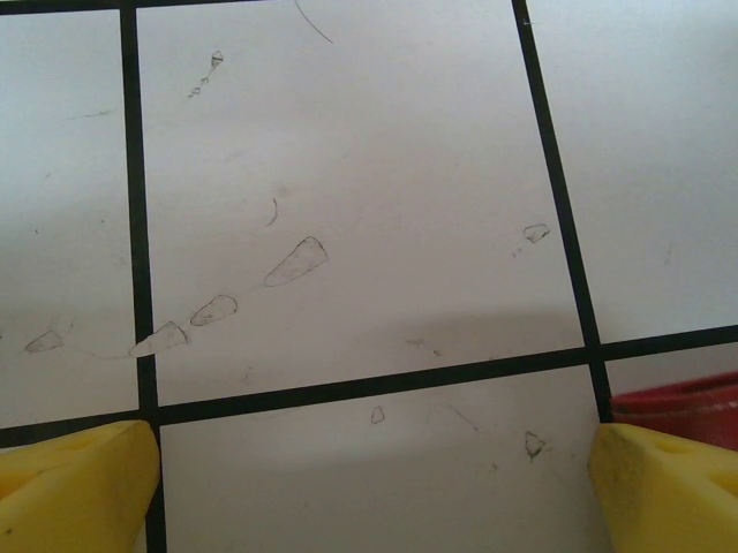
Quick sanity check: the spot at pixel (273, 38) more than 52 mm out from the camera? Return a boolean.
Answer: True
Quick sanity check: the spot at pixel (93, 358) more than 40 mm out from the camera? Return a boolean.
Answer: True
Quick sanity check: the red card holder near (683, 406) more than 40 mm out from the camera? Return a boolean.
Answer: True
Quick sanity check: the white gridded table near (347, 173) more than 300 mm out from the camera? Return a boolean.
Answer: False
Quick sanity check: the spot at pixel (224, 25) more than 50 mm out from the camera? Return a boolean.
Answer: True
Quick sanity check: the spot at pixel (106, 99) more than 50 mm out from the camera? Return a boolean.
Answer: True
